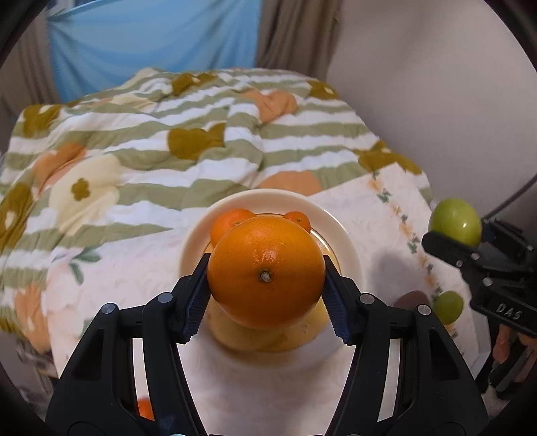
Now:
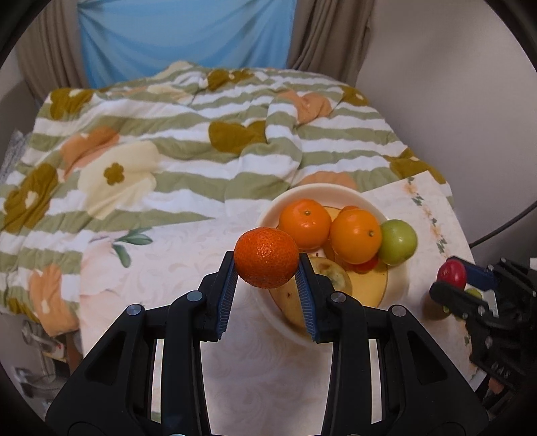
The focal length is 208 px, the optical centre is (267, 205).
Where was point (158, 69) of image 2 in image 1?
[126, 78]
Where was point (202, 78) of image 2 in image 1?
[166, 85]
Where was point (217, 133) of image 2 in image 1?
[176, 140]
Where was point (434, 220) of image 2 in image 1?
[404, 217]
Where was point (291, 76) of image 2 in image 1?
[257, 75]
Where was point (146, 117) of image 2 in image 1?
[110, 129]
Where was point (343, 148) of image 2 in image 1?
[309, 145]
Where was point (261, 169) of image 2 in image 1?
[216, 175]
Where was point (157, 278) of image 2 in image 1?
[106, 294]
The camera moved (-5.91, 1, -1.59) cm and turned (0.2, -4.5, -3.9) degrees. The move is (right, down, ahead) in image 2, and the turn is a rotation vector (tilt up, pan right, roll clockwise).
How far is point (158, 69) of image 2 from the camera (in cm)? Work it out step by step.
Match in image 1: (126, 78)
Lens distortion: too large to triangulate
Depth ≈ 95.3 cm
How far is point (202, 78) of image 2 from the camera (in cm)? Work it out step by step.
Match in image 1: (166, 85)
Lens distortion: too large to triangulate
Depth ≈ 77.8 cm
